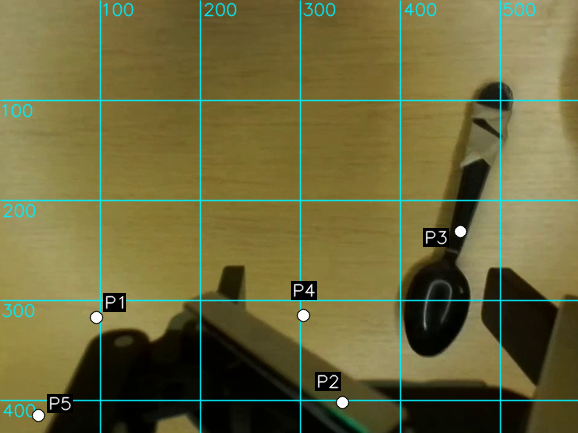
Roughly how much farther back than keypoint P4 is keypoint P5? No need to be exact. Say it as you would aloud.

Fifty-six millimetres.

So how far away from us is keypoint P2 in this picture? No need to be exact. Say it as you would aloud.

Seventy-nine millimetres.

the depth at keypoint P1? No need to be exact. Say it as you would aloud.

Three hundred ten millimetres.

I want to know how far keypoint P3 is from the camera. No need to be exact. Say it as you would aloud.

Two hundred forty-eight millimetres.

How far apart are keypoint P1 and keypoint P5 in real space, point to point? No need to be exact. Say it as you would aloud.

One hundred eleven millimetres.

